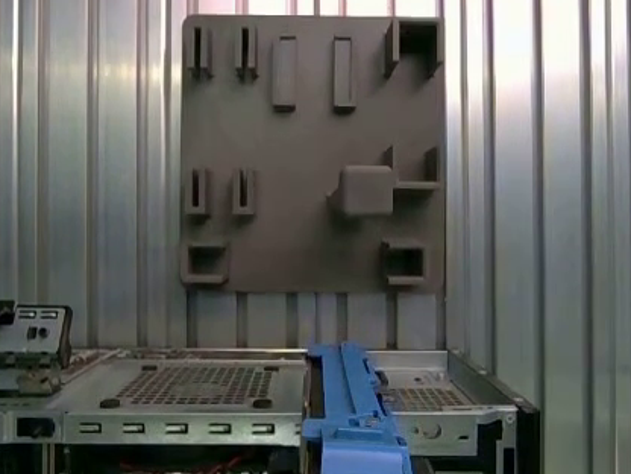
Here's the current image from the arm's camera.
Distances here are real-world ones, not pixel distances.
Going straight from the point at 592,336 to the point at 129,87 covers 423 mm.
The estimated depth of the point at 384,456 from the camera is 127 mm.
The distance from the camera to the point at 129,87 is 475 mm.
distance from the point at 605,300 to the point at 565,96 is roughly 168 mm
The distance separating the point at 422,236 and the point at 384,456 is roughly 357 mm.
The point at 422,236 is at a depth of 474 mm.
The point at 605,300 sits 485 mm from the camera.
